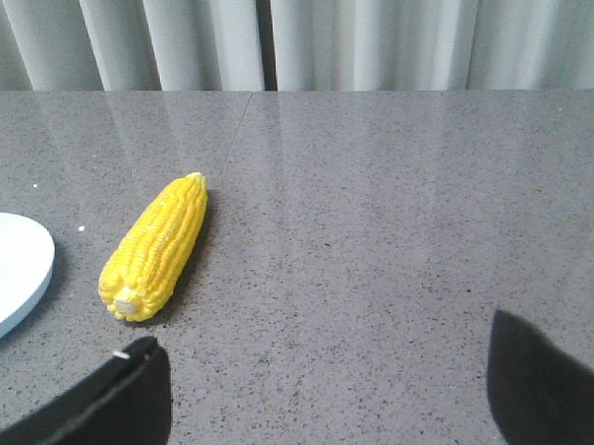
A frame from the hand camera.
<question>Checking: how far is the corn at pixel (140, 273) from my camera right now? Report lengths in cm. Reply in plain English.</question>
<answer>Roughly 35 centimeters.</answer>
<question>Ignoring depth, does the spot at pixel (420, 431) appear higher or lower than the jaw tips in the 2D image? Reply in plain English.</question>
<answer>In the 2D image, the spot at pixel (420, 431) appears lower than the jaw tips.</answer>
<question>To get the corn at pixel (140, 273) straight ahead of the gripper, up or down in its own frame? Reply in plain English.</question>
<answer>Move down.</answer>
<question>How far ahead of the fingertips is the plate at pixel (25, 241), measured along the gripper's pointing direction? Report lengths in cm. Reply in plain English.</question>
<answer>I'd say 31 centimeters.</answer>
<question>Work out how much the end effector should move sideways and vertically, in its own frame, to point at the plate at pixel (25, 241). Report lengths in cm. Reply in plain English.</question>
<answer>Go 26 centimeters left and 9 centimeters down.</answer>
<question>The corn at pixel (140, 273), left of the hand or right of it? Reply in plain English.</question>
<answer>left</answer>
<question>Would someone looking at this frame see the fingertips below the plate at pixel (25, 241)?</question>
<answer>Yes.</answer>
